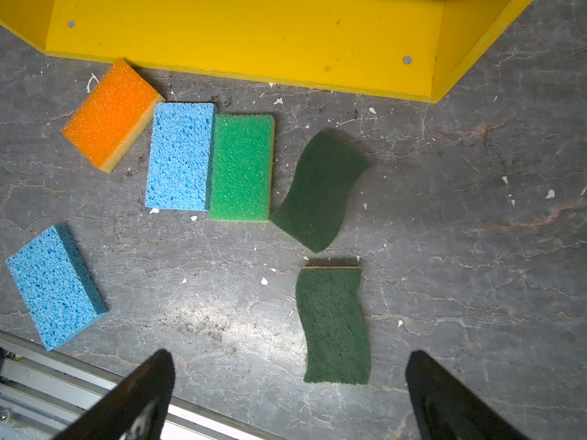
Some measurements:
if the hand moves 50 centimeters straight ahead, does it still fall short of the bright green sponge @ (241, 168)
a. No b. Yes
a
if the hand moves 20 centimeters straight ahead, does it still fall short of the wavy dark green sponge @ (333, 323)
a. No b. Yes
a
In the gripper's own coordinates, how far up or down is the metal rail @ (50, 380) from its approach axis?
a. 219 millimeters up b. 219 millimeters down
b
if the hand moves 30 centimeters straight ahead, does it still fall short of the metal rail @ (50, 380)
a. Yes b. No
b
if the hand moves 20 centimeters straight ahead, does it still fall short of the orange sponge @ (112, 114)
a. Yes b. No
a
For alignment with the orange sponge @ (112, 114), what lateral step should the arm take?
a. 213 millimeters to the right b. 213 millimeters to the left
b
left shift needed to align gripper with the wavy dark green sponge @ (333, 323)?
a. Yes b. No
b
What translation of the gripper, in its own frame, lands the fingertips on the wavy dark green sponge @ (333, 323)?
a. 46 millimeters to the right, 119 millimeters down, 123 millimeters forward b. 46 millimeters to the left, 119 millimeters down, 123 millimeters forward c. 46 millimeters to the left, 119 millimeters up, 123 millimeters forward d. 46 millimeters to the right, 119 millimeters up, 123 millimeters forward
a
